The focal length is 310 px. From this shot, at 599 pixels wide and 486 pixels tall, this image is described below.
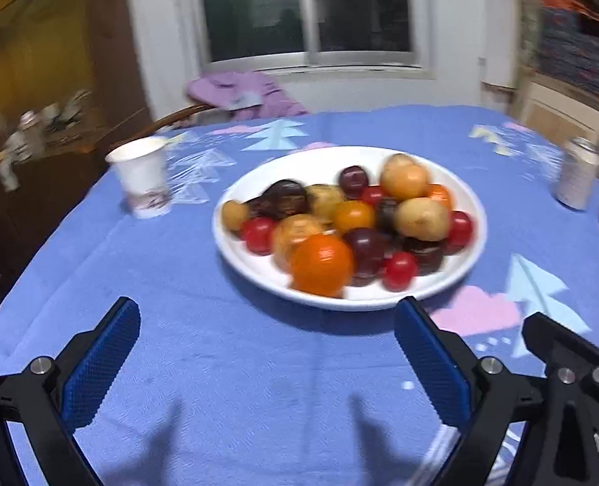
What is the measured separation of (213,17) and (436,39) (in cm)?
108.8

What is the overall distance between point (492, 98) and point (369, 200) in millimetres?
1535

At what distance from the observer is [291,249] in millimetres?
241

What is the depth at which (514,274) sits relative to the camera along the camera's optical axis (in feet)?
0.80

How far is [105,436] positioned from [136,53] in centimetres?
148.1

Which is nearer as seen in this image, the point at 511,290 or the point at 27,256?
the point at 511,290

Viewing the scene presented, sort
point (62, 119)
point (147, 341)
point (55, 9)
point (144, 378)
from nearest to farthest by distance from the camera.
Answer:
1. point (144, 378)
2. point (147, 341)
3. point (55, 9)
4. point (62, 119)

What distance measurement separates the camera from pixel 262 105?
3.370 feet

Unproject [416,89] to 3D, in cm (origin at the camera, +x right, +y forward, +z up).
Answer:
(58.4, 129.1, 71.8)

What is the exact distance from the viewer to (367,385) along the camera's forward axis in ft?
0.61

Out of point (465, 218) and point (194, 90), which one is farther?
point (194, 90)

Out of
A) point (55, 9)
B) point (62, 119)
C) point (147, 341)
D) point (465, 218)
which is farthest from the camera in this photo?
point (62, 119)

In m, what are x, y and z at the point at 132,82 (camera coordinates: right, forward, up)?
(-0.721, 1.077, 0.694)

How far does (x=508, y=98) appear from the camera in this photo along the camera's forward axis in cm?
125.9

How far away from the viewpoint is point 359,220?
0.863 feet

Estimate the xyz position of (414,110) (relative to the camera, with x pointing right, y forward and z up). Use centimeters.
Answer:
(26.1, 60.8, 28.4)

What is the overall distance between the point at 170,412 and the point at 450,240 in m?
0.25

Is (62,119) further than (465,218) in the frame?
Yes

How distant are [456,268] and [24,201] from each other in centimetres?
144.7

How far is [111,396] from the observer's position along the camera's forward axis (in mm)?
170

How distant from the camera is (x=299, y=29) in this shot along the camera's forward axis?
4.035ft

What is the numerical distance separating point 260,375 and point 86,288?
19.2cm

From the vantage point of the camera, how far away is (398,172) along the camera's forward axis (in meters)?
0.27
